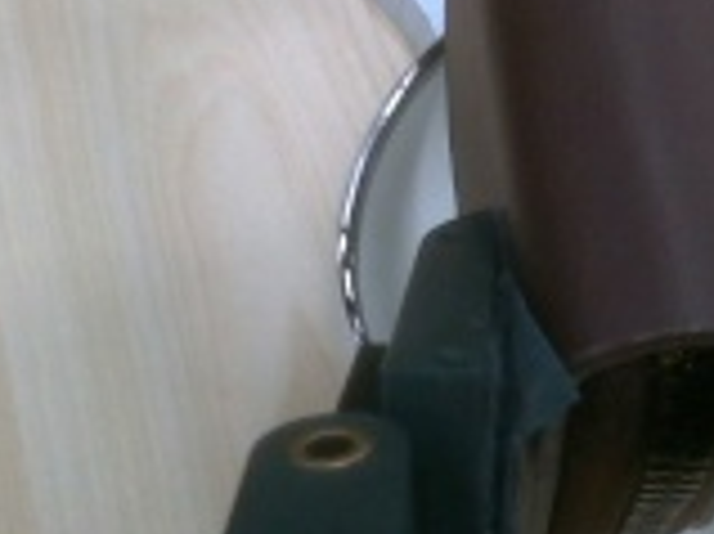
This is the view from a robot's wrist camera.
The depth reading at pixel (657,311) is 3.1 inches.
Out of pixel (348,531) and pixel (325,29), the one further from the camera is pixel (325,29).
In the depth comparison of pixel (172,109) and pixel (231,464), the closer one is pixel (231,464).
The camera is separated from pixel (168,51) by 11.5 inches.
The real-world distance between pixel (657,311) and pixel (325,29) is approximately 9.4 inches.
